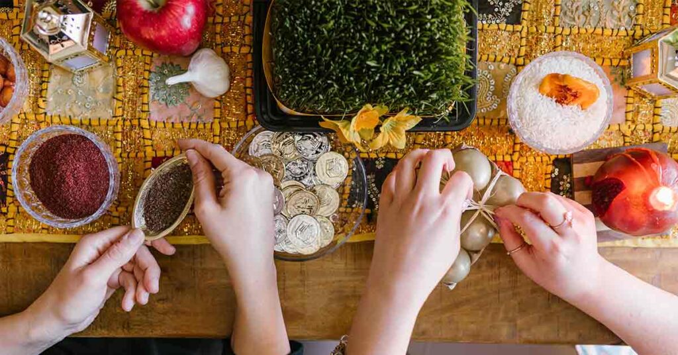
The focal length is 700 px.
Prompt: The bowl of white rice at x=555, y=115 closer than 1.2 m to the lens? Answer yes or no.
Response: yes

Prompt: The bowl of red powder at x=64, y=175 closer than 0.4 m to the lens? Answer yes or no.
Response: no

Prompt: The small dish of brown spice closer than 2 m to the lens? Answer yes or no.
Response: yes

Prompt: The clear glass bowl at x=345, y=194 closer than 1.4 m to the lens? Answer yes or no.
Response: yes

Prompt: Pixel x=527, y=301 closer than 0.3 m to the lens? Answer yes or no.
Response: no

